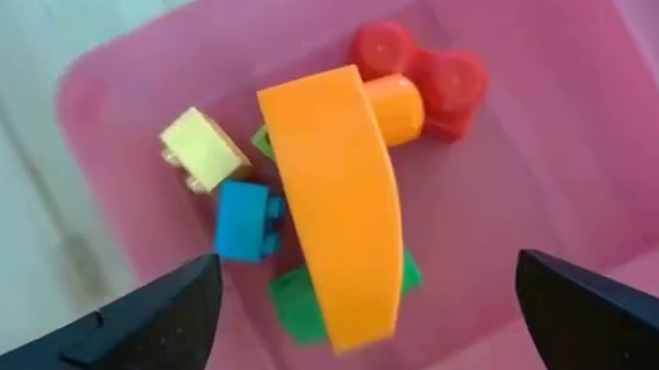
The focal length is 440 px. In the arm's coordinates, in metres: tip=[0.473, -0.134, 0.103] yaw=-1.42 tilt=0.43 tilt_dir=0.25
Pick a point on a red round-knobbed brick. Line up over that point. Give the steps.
Red round-knobbed brick: pixel (428, 77)
Spot straight below the gripper: (376, 268)
Offset right in the picture ≈ 0.023 m
Offset up in the picture ≈ 0.076 m
Picture right, in the arm's axes = (cos(yaw), sin(yaw)) = (cos(-1.42), sin(-1.42)) = (0.150, -0.989)
Picture up, in the arm's axes = (-sin(yaw), cos(yaw)) = (0.989, 0.150)
Move = offset right × picture right + offset up × picture up = 0.023 × (0.150, -0.989) + 0.076 × (0.989, 0.150) = (0.079, -0.011) m
Target = tip + move = (0.473, -0.134) + (0.079, -0.011) = (0.552, -0.145) m
Length of the move = √(0.079² + (-0.011)²) = 0.080 m
Already lined up (within 0.02 m)? 0.080 ≥ 0.02, so no
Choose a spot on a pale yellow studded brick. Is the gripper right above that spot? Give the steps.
Pale yellow studded brick: pixel (202, 150)
Spot straight below the gripper: (376, 268)
Offset right in the picture ≈ -0.070 m
Offset up in the picture ≈ 0.045 m
Picture right, in the arm's axes = (cos(yaw), sin(yaw)) = (cos(-1.42), sin(-1.42)) = (0.150, -0.989)
Picture up, in the arm's axes = (-sin(yaw), cos(yaw)) = (0.989, 0.150)
Move = offset right × picture right + offset up × picture up = -0.070 × (0.150, -0.989) + 0.045 × (0.989, 0.150) = (0.034, 0.076) m
Target = tip + move = (0.473, -0.134) + (0.034, 0.076) = (0.507, -0.058) m
Length of the move = √(0.034² + 0.076²) = 0.083 m
Lined up (within 0.02 m)? 0.083 ≥ 0.02, so no
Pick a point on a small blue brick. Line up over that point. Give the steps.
Small blue brick: pixel (241, 218)
Spot straight below the gripper: (376, 268)
Offset right in the picture ≈ -0.054 m
Offset up in the picture ≈ 0.017 m
Picture right, in the arm's axes = (cos(yaw), sin(yaw)) = (cos(-1.42), sin(-1.42)) = (0.150, -0.989)
Picture up, in the arm's axes = (-sin(yaw), cos(yaw)) = (0.989, 0.150)
Move = offset right × picture right + offset up × picture up = -0.054 × (0.150, -0.989) + 0.017 × (0.989, 0.150) = (0.009, 0.056) m
Target = tip + move = (0.473, -0.134) + (0.009, 0.056) = (0.482, -0.078) m
Length of the move = √(0.009² + 0.056²) = 0.057 m
Already lined up (within 0.02 m)? 0.057 ≥ 0.02, so no
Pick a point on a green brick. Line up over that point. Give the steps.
Green brick: pixel (296, 303)
Spot straight below the gripper: (376, 268)
Offset right in the picture ≈ -0.031 m
Offset up in the picture ≈ -0.017 m
Picture right, in the arm's axes = (cos(yaw), sin(yaw)) = (cos(-1.42), sin(-1.42)) = (0.150, -0.989)
Picture up, in the arm's axes = (-sin(yaw), cos(yaw)) = (0.989, 0.150)
Move = offset right × picture right + offset up × picture up = -0.031 × (0.150, -0.989) + (-0.017) × (0.989, 0.150) = (-0.021, 0.028) m
Target = tip + move = (0.473, -0.134) + (-0.021, 0.028) = (0.452, -0.106) m
Length of the move = √((-0.021)² + 0.028²) = 0.035 m
Already lined up (within 0.02 m)? 0.035 ≥ 0.02, so no
